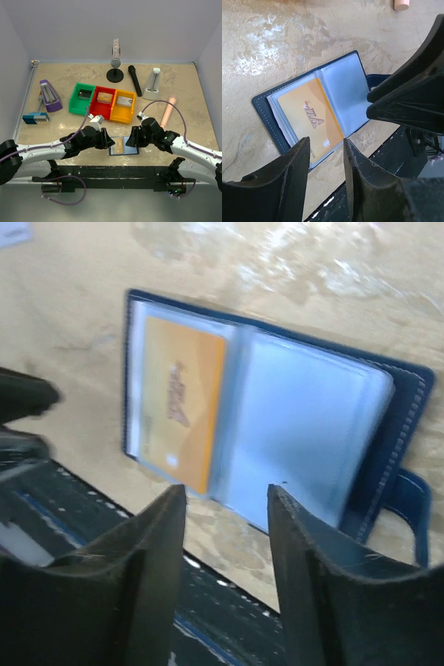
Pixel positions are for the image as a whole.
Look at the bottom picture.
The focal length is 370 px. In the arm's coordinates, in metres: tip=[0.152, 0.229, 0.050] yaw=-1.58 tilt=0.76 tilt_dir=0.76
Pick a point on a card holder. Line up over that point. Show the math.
Card holder: at (314, 426)
Going straight down, the gripper lands at: (261, 469)
Offset right in the image ≈ 0.025 m
Offset up in the image ≈ 0.026 m
Image right, in the arm's axes = (cos(yaw), sin(yaw)) = (cos(-1.58), sin(-1.58)) = (-0.009, -1.000)
Image up, in the arm's axes = (-sin(yaw), cos(yaw)) = (1.000, -0.009)
Move = offset right · image right + offset up · image up = 0.025 · (-0.009, -1.000) + 0.026 · (1.000, -0.009) = (0.026, -0.025) m
Target = tip + move = (0.152, 0.229) + (0.026, -0.025) = (0.178, 0.204) m
Distance to move = √(0.026² + (-0.025)²) = 0.036 m
Lined up before the move (within 0.02 m)? 0.036 ≥ 0.02, so no
